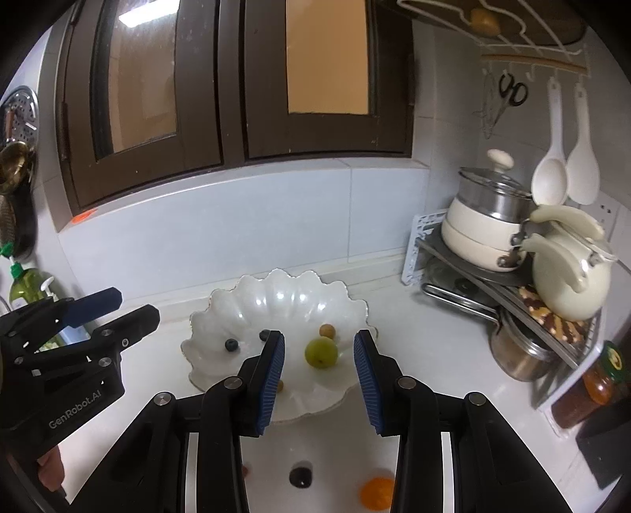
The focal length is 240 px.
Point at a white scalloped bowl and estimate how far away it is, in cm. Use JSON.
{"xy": [284, 292], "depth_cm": 44.2}
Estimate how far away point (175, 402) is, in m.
0.064
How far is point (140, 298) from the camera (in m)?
0.392
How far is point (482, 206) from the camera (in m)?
0.310
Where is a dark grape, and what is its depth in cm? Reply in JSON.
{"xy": [301, 476], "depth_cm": 20.1}
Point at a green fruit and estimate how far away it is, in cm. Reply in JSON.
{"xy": [320, 352], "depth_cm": 32.5}
